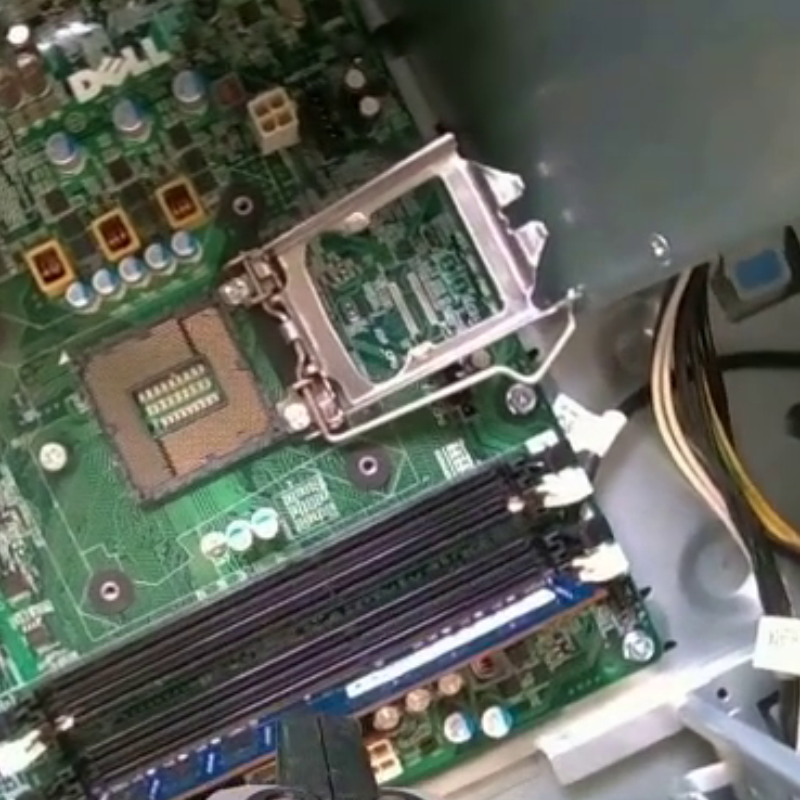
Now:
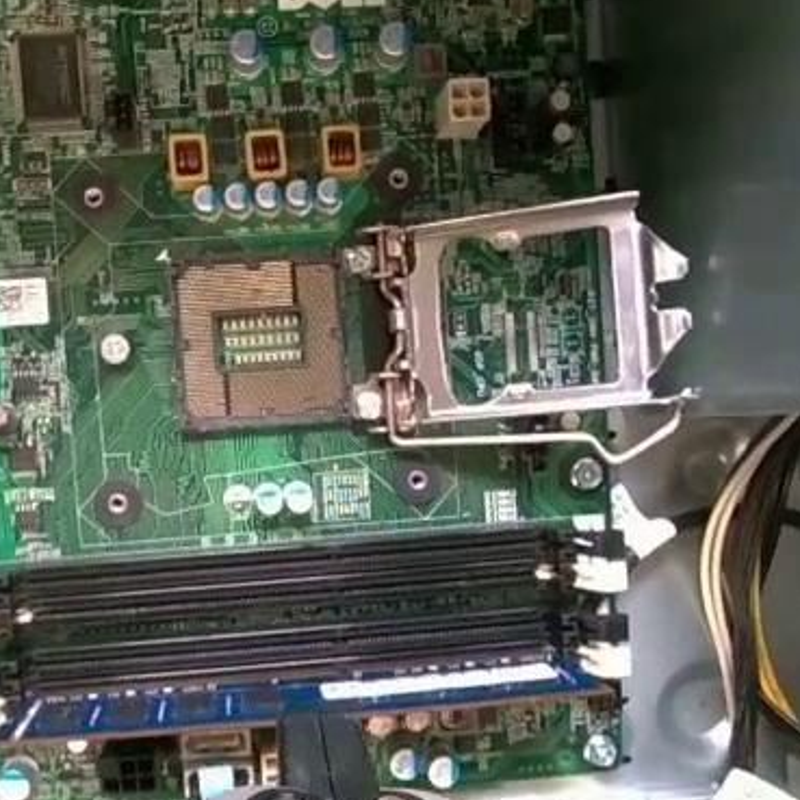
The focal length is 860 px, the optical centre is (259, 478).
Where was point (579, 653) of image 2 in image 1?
[575, 566]
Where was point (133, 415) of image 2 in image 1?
[92, 508]
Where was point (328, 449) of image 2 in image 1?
[277, 470]
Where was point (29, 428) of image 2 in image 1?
[7, 555]
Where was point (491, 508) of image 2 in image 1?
[446, 464]
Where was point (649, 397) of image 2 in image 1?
[538, 312]
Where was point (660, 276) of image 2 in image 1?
[502, 200]
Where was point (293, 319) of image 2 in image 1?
[199, 367]
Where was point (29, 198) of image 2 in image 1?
out of view
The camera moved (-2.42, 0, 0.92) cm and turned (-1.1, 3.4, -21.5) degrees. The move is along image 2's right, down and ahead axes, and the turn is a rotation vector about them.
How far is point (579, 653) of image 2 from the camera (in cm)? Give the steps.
Same point in image 1: (575, 566)
Lens distortion: small
Corrected for the turn = (575, 566) rotated by (1.1, -3.4, 21.5) degrees = (469, 646)
Disparity in x = 469 − 579 = -110 px
Pixels from centre = 469 − 259 = 210 px
Depth = (focal length × move right − pixels from centre × move ahead) ÷ disparity = (860 × (-2.42) − 210 × 0.92) ÷ (-110) = (-2081.2 − 193.2) ÷ (-110) = -2274.4 ÷ (-110) = 20.7 cm
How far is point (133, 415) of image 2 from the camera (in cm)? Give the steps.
Same point in image 1: (92, 508)
Lens distortion: small
Corrected for the turn = (92, 508) rotated by (1.1, -3.4, 21.5) degrees = (43, 418)
Disparity in x = 43 − 133 = -90 px
Pixels from centre = 43 − 259 = -216 px
Depth = (focal length × move right − pixels from centre × move ahead) ÷ disparity = (860 × (-2.42) − (-216) × 0.92) ÷ (-90) = (-2081.2 − (-198.72)) ÷ (-90) = -1882.48 ÷ (-90) = 20.9 cm
